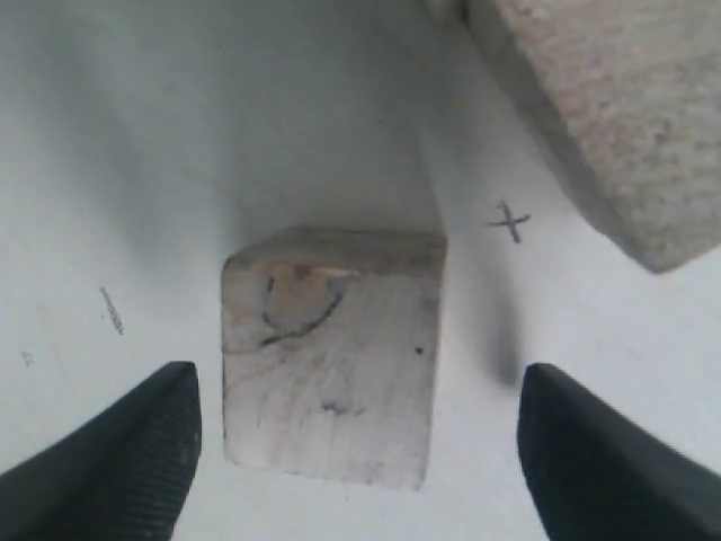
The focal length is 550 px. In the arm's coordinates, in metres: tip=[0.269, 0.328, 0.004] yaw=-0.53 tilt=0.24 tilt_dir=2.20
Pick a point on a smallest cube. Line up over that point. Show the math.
Smallest cube: at (330, 362)
Spot straight below the gripper: (356, 396)
Gap right in the picture ≈ -0.001 m
Gap up in the picture ≈ 0.017 m
Picture right, in the arm's axes = (cos(yaw), sin(yaw)) = (cos(-0.53), sin(-0.53)) = (0.863, -0.506)
Picture up, in the arm's axes = (-sin(yaw), cos(yaw)) = (0.506, 0.863)
Move = gap right × picture right + gap up × picture up = -0.001 × (0.863, -0.506) + 0.017 × (0.506, 0.863) = (0.008, 0.015) m
New position = tip + move = (0.269, 0.328) + (0.008, 0.015) = (0.277, 0.343) m
Length of the move = √(0.008² + 0.015²) = 0.017 m
Lined up before the move (within 0.02 m)? 0.017 < 0.02, so yes
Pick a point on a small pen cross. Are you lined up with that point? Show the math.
Small pen cross: at (510, 222)
Spot straight below the gripper: (356, 396)
Gap right in the picture ≈ 0.030 m
Gap up in the picture ≈ 0.035 m
Picture right, in the arm's axes = (cos(yaw), sin(yaw)) = (cos(-0.53), sin(-0.53)) = (0.863, -0.506)
Picture up, in the arm's axes = (-sin(yaw), cos(yaw)) = (0.506, 0.863)
Move = gap right × picture right + gap up × picture up = 0.030 × (0.863, -0.506) + 0.035 × (0.506, 0.863) = (0.044, 0.015) m
New position = tip + move = (0.269, 0.328) + (0.044, 0.015) = (0.313, 0.343) m
Length of the move = √(0.044² + 0.015²) = 0.046 m
Lined up (within 0.02 m)? 0.046 ≥ 0.02, so no
